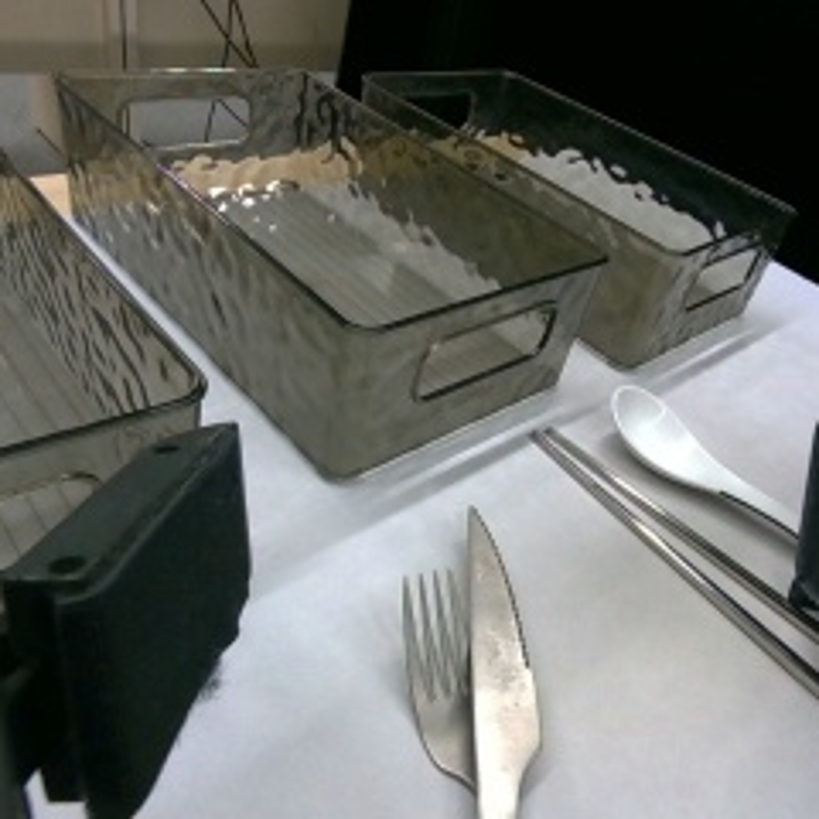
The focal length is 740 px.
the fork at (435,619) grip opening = 2.0 centimetres
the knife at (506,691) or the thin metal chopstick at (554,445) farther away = the thin metal chopstick
